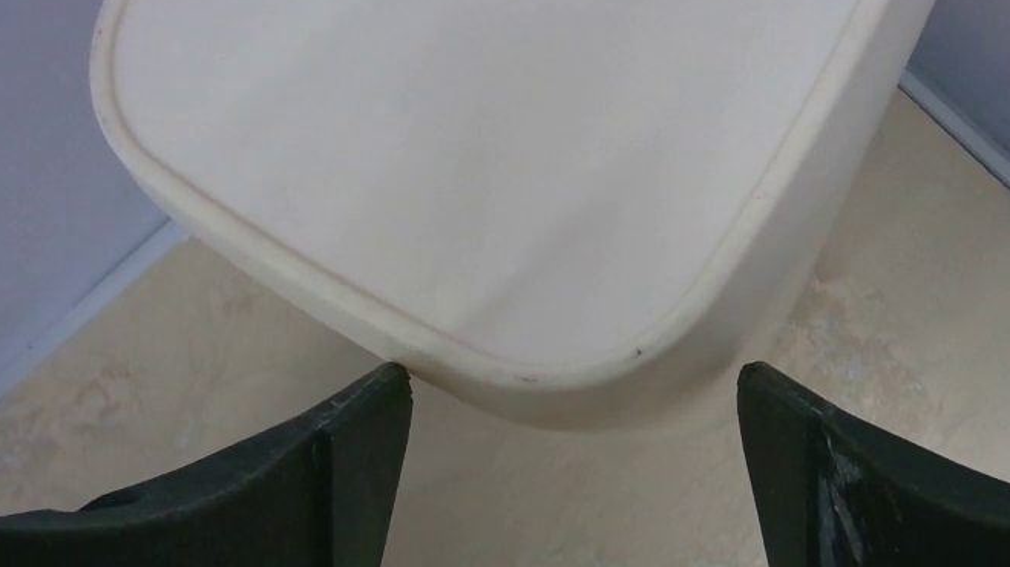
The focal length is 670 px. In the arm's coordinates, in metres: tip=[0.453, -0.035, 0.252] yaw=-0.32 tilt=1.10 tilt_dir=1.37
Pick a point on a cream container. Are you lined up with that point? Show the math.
Cream container: pixel (501, 129)
Spot straight below the gripper: (573, 376)
Offset right in the picture ≈ -0.012 m
Offset up in the picture ≈ 0.053 m
Picture right, in the arm's axes = (cos(yaw), sin(yaw)) = (cos(-0.32), sin(-0.32)) = (0.949, -0.315)
Picture up, in the arm's axes = (-sin(yaw), cos(yaw)) = (0.315, 0.949)
Move = offset right · picture right + offset up · picture up = -0.012 · (0.949, -0.315) + 0.053 · (0.315, 0.949) = (0.005, 0.054) m
New position = tip + move = (0.453, -0.035) + (0.005, 0.054) = (0.458, 0.019) m
Length of the move = √(0.005² + 0.054²) = 0.054 m
Lined up (within 0.02 m)? 0.054 ≥ 0.02, so no
